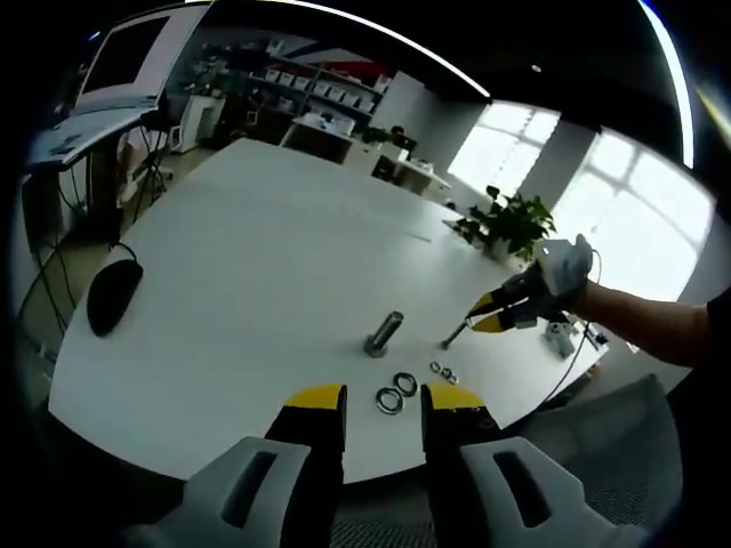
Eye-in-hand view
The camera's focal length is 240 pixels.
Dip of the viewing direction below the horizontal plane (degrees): 32 degrees
